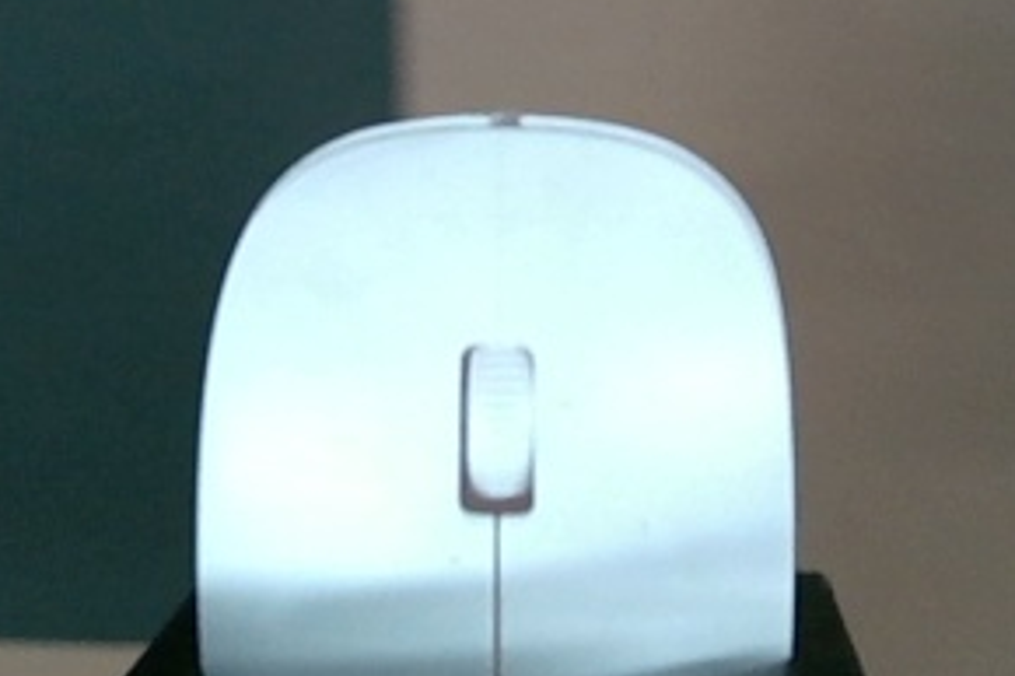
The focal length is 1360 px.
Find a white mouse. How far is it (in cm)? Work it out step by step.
Location: (495, 506)
Edge pixels: (197, 555), (792, 555)
Apparent size = 792 - 197 = 595 px
True size: about 5.6 cm
Depth = focal length * true size / apparent size = 1360 * 5.6 / 595 = 12.8 cm
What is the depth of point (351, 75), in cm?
30.3
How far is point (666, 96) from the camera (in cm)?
30.4
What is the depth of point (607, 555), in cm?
12.7
